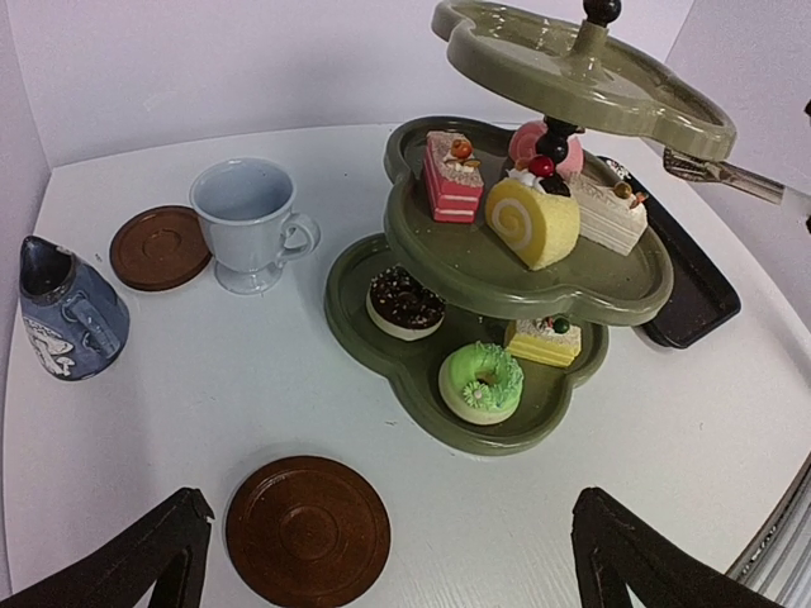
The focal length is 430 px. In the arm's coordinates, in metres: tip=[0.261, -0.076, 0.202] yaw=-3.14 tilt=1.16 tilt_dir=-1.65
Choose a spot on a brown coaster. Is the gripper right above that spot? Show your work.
Brown coaster: at (308, 535)
Spot straight below the gripper: (334, 571)
Error right in the picture ≈ -0.019 m
Error up in the picture ≈ 0.024 m
Picture right, in the arm's axes = (cos(yaw), sin(yaw)) = (cos(-3.14), sin(-3.14)) = (-1.000, -0.002)
Picture up, in the arm's axes = (-sin(yaw), cos(yaw)) = (0.002, -1.000)
Move = error right × picture right + error up × picture up = -0.019 × (-1.000, -0.002) + 0.024 × (0.002, -1.000) = (0.019, -0.024) m
Target = tip + move = (0.261, -0.076) + (0.019, -0.024) = (0.280, -0.100) m
Distance to move = √(0.019² + (-0.024)²) = 0.031 m
Lined up (within 0.02 m)? 0.031 ≥ 0.02, so no
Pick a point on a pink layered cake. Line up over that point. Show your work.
Pink layered cake: at (454, 183)
Spot straight below the gripper: (334, 571)
Error right in the picture ≈ 0.045 m
Error up in the picture ≈ 0.200 m
Picture right, in the arm's axes = (cos(yaw), sin(yaw)) = (cos(-3.14), sin(-3.14)) = (-1.000, -0.002)
Picture up, in the arm's axes = (-sin(yaw), cos(yaw)) = (0.002, -1.000)
Move = error right × picture right + error up × picture up = 0.045 × (-1.000, -0.002) + 0.200 × (0.002, -1.000) = (-0.045, -0.200) m
Target = tip + move = (0.261, -0.076) + (-0.045, -0.200) = (0.216, -0.276) m
Distance to move = √((-0.045)² + (-0.200)²) = 0.205 m
Lined up already (within 0.02 m)? 0.205 ≥ 0.02, so no
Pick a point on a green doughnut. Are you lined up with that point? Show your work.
Green doughnut: at (479, 376)
Spot straight below the gripper: (334, 571)
Error right in the picture ≈ 0.104 m
Error up in the picture ≈ 0.150 m
Picture right, in the arm's axes = (cos(yaw), sin(yaw)) = (cos(-3.14), sin(-3.14)) = (-1.000, -0.002)
Picture up, in the arm's axes = (-sin(yaw), cos(yaw)) = (0.002, -1.000)
Move = error right × picture right + error up × picture up = 0.104 × (-1.000, -0.002) + 0.150 × (0.002, -1.000) = (-0.104, -0.150) m
Target = tip + move = (0.261, -0.076) + (-0.104, -0.150) = (0.157, -0.226) m
Distance to move = √((-0.104)² + (-0.150)²) = 0.183 m
Lined up (within 0.02 m)? 0.183 ≥ 0.02, so no
